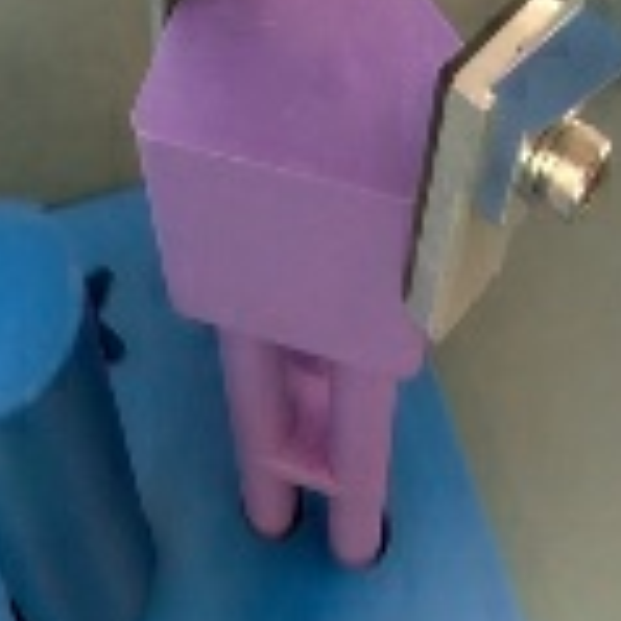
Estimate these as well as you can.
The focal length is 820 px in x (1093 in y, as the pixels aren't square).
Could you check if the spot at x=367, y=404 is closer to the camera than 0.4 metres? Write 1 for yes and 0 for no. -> 1
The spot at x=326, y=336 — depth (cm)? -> 16.5 centimetres
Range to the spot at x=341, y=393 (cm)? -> 19.8 centimetres
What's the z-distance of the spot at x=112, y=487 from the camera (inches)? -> 7.4 inches
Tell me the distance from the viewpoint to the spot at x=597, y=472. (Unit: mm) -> 312 millimetres
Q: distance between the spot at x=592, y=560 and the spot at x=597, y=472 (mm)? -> 27 millimetres
